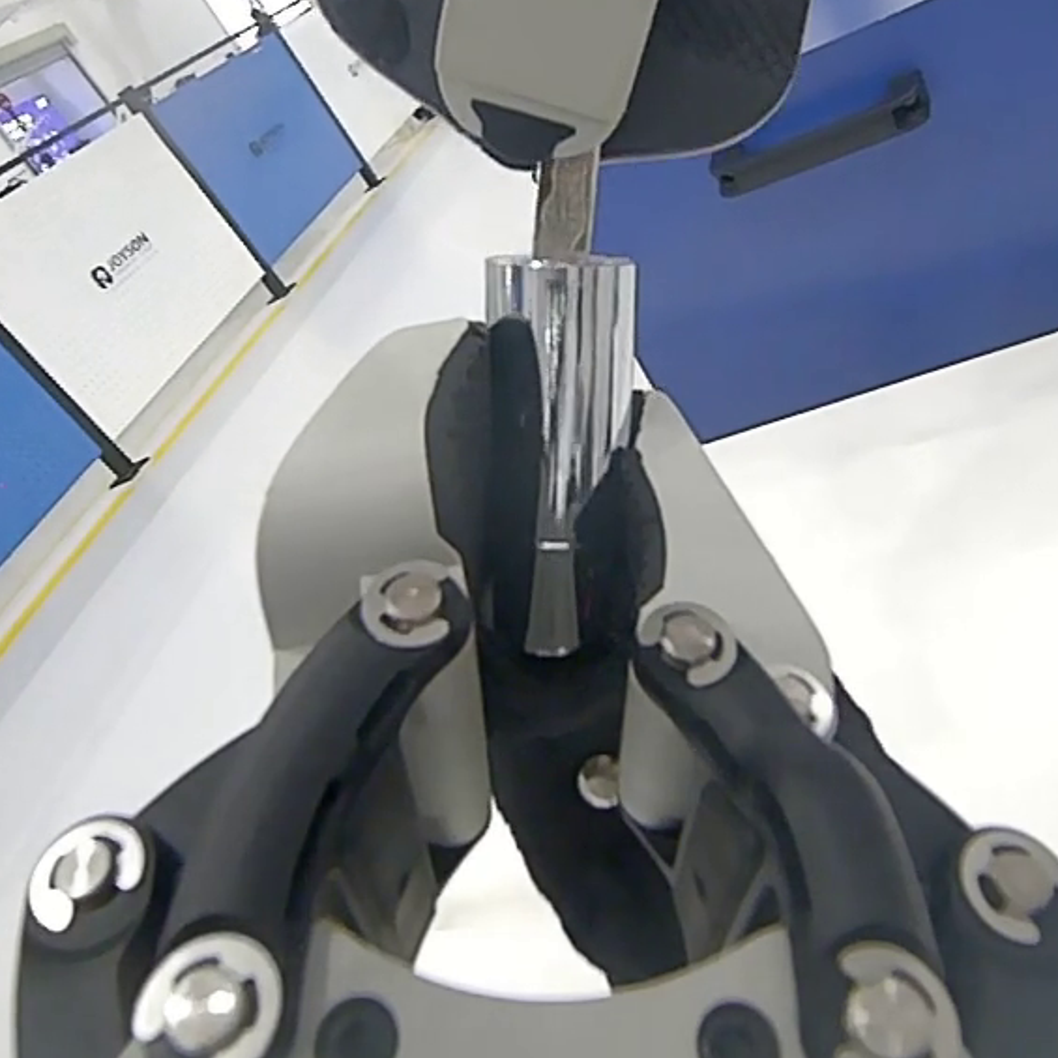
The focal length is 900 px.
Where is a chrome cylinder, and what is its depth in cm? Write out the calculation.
Pixel: (577, 306)
Edges: (561, 257), (561, 656)
Span in pixels = 656 - 257 = 399 px
Physical span ≈ 5.0 cm
Depth = focal length × physical span / span in pixels = 900 × 5.0 / 399 = 11.3 cm
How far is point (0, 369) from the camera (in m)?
3.32
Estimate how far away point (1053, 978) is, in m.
0.06
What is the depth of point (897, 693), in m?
0.43
